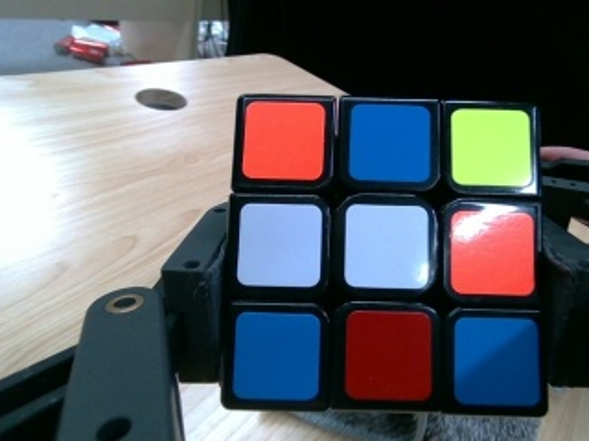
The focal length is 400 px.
The estimated depth of the spot at (242, 138) from the camera is 8.9 centimeters.
The estimated depth of the spot at (6, 305) from the camera is 20.7 centimeters.
The estimated depth of the spot at (183, 232) from the camera is 27.2 centimeters.
The estimated depth of the spot at (153, 26) from the camera is 180.6 centimeters.
The estimated depth of the spot at (396, 212) from the camera is 8.3 centimeters.
The estimated depth of the spot at (503, 351) from the camera is 7.6 centimeters.
From the viewpoint of this photo, the spot at (284, 113) is 8.9 centimeters away.
